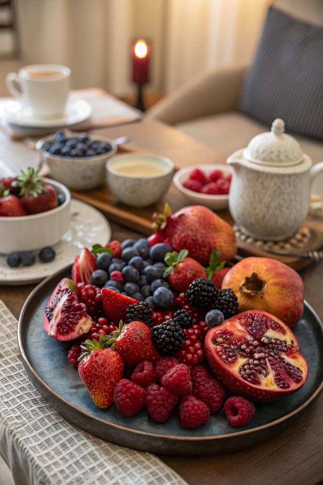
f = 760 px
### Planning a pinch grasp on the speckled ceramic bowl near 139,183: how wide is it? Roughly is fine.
8 cm

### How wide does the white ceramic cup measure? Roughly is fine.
8 cm

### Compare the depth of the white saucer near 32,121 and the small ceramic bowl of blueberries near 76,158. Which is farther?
The white saucer

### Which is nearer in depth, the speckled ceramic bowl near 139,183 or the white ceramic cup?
The speckled ceramic bowl

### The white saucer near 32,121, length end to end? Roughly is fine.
13 cm

